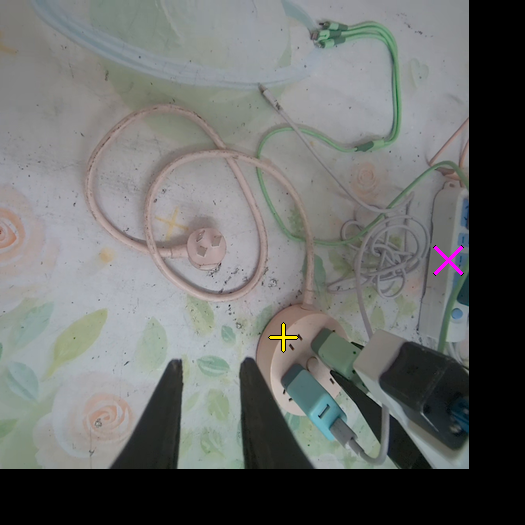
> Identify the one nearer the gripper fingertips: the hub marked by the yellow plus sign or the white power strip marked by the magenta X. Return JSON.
{"answer": "hub"}
